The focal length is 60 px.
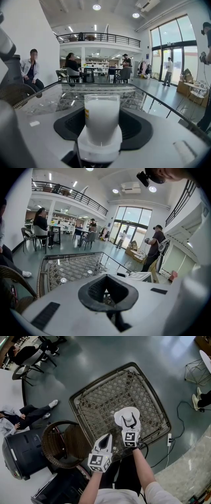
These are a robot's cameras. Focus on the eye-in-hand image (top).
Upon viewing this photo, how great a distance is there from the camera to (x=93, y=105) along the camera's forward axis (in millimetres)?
151

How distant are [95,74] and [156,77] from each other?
15.664ft

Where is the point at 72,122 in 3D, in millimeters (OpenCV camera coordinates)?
(-104, 126, 150)

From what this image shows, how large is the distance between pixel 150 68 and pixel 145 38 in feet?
9.258

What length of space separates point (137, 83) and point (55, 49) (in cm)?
436.8

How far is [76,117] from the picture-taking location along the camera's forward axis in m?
0.153

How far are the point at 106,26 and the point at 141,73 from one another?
17.887 ft

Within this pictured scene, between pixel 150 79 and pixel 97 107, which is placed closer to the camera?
pixel 97 107

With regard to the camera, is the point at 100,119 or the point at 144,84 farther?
the point at 144,84

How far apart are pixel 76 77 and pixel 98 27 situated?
19.938 feet

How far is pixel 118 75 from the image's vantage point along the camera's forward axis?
2.493 meters

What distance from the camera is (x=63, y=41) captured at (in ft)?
10.997

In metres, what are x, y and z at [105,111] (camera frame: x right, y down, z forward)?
(0.000, 0.077, 0.153)

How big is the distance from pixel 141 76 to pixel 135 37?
3.647m

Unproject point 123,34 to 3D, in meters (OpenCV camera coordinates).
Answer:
(1.567, -4.270, 3.857)

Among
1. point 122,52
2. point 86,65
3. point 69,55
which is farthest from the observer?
point 122,52

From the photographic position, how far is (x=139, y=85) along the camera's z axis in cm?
248.4

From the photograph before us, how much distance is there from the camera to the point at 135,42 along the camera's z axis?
4166 millimetres

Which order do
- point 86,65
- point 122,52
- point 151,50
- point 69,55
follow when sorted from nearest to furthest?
point 69,55 < point 86,65 < point 151,50 < point 122,52

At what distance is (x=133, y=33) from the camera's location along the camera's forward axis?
3.911m

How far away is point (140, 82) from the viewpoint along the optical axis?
3.069 meters

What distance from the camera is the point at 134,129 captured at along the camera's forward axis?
0.150 m
